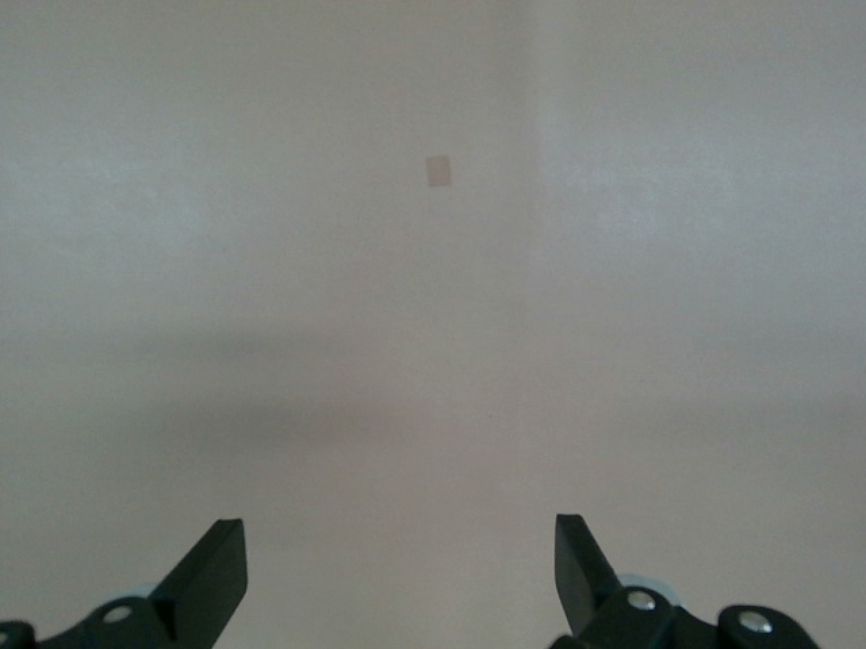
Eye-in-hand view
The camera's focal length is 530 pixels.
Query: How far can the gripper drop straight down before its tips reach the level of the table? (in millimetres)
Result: 395 mm
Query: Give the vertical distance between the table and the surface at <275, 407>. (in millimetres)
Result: 0 mm
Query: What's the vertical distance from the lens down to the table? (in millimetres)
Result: 549 mm
